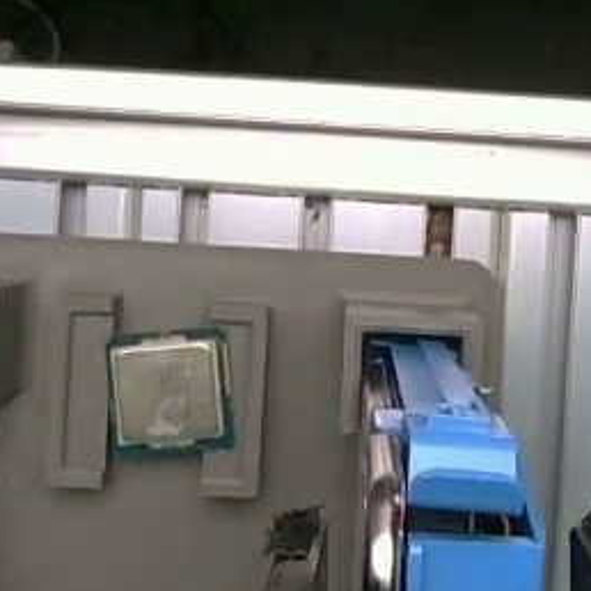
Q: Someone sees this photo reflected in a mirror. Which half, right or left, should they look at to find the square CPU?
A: right
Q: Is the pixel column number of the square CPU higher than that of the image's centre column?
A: no
